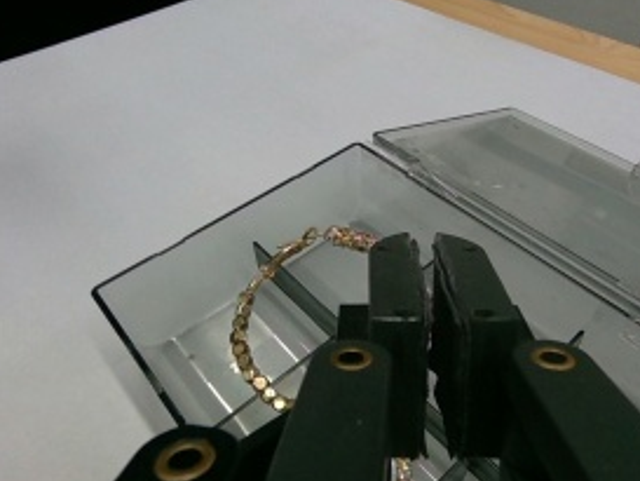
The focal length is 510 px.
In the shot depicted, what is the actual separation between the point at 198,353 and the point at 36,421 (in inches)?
2.38

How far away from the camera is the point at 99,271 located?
9.87 inches

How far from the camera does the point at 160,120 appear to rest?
1.115ft

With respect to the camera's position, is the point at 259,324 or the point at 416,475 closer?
the point at 416,475

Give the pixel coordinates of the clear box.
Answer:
(153,303)

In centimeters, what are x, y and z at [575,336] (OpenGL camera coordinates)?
(8.8, -3.3, -16.7)

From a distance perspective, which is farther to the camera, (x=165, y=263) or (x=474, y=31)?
(x=474, y=31)

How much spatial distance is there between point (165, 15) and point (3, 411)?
14.51 inches

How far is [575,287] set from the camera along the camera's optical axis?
0.530ft

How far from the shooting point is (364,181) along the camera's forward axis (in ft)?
0.760

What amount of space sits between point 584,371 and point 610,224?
0.196 m

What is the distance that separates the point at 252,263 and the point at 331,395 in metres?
0.161

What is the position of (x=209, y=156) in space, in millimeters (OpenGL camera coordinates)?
(-63, 49, -308)

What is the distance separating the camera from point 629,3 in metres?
1.164

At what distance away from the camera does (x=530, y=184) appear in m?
0.255

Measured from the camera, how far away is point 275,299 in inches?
8.76

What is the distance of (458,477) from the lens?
15.8 centimetres
